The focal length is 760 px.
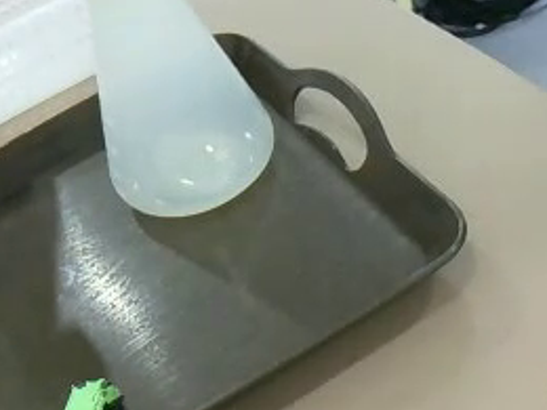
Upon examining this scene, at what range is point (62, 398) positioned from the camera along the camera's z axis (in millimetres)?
381

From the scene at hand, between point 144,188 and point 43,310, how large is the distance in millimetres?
93

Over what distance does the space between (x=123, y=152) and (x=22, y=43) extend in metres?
0.20

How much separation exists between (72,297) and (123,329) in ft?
0.15

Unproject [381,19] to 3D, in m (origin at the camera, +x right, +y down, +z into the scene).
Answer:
(0.081, -0.140, 0.562)

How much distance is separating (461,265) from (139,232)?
0.19 meters

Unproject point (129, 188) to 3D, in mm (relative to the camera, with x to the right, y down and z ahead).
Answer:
(-85, -10, 444)

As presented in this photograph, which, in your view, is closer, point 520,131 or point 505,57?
point 520,131

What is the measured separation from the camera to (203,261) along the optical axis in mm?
424

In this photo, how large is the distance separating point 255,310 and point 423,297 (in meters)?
0.09

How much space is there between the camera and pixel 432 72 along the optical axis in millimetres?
502

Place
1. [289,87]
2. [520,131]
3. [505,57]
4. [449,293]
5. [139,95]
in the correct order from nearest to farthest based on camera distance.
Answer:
1. [449,293]
2. [139,95]
3. [520,131]
4. [289,87]
5. [505,57]

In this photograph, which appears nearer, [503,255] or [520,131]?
[503,255]

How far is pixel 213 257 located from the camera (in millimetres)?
426

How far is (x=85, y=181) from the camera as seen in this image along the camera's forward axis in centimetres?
51.1

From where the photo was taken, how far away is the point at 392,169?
410 mm

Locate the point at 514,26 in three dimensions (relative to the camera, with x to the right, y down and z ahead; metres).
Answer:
(0.679, -0.511, 2.055)

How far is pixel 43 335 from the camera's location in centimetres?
41.7

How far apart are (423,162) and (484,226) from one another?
6.3 cm

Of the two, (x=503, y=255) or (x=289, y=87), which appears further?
(x=289, y=87)

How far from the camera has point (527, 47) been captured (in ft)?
6.50

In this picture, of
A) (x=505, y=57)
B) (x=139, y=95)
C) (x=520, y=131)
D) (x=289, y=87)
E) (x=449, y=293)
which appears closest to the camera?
(x=449, y=293)

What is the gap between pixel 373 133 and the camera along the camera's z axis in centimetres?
42.3
